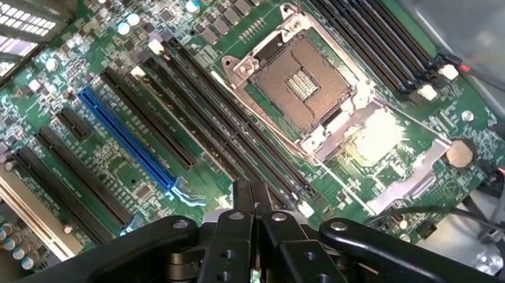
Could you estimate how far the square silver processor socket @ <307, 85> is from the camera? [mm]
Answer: 246 mm
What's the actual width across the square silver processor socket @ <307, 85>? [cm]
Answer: 8.8 cm
